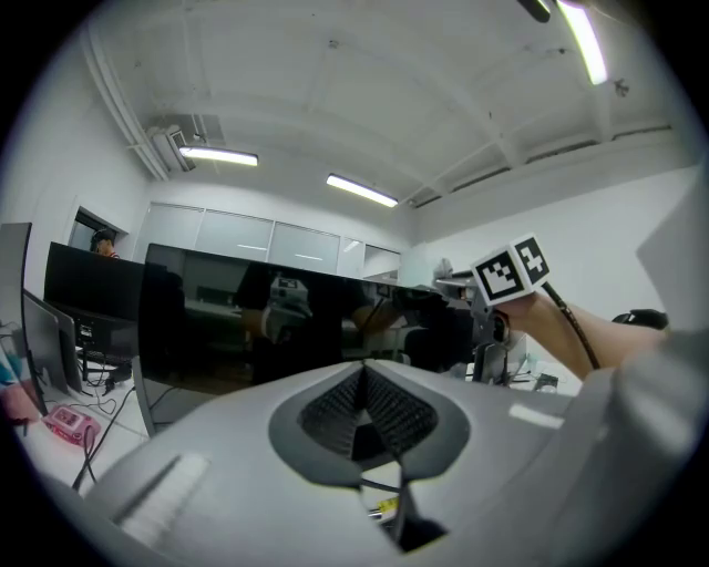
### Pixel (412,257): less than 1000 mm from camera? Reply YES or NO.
NO

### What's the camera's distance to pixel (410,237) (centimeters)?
373.8

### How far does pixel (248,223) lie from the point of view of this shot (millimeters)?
2315

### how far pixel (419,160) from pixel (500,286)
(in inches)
125.8

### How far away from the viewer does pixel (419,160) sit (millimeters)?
2408

